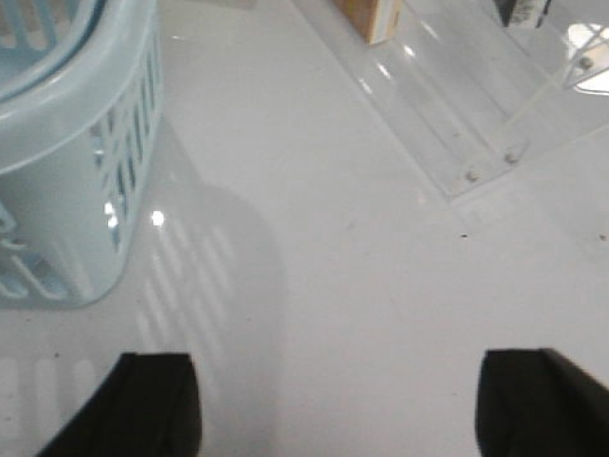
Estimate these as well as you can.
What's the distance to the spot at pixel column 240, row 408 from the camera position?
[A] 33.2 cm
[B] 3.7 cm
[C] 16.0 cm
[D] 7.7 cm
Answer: A
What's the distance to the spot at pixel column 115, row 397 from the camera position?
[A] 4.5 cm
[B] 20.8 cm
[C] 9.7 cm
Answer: C
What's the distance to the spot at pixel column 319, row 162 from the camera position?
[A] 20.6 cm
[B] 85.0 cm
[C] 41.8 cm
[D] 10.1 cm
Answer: C
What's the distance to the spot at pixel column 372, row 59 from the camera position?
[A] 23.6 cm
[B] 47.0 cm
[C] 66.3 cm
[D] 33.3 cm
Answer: B
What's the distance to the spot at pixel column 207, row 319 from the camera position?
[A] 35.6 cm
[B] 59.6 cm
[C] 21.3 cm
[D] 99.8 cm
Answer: A
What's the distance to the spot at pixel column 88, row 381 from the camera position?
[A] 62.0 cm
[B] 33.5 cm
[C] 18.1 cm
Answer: B
